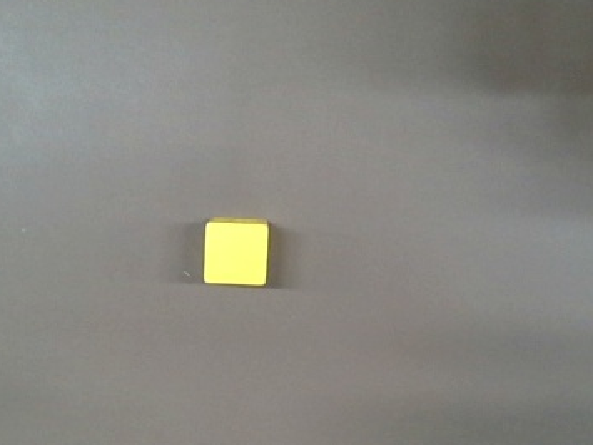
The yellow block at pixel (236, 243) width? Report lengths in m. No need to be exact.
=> 0.05 m.
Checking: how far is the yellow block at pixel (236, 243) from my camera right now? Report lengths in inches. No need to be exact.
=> 20 in.
